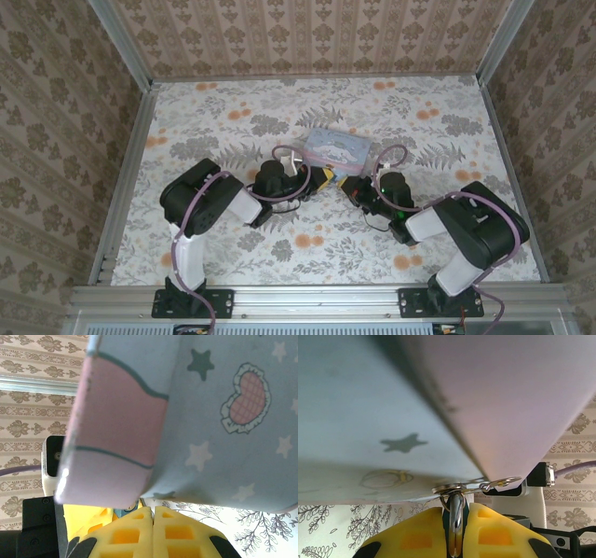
<question>In three-dimensional space, how far apart are the small silver padlock seen at (x=457, y=508) and point (x=566, y=492)? Give it in inches.</question>
<answer>25.0</answer>
<question>In three-dimensional space, how far apart are point (x=491, y=528) and point (x=477, y=526)? Give it in inches.</question>
<answer>0.2</answer>
<question>In three-dimensional space, how far apart are point (x=527, y=514) and point (x=547, y=552)? Give it in inches.</question>
<answer>5.6</answer>
<question>In three-dimensional space, how far apart are point (x=370, y=510) and point (x=359, y=522)? Give it in inches.</question>
<answer>0.5</answer>
<question>Point (x=527, y=514) and the small silver padlock seen at (x=457, y=508): which one is nearer to the camera?</question>
<answer>small silver padlock seen at (x=457, y=508)</answer>
<question>How much farther from the viewer is point (x=566, y=492) than point (x=477, y=526)? Give it in inches.</question>
<answer>20.7</answer>
<question>What depth does the camera see point (x=491, y=528) at? Give it in inches.</question>
<answer>2.8</answer>
<question>Depth reading at point (x=359, y=522)? Give it in inches.</question>
<answer>5.4</answer>
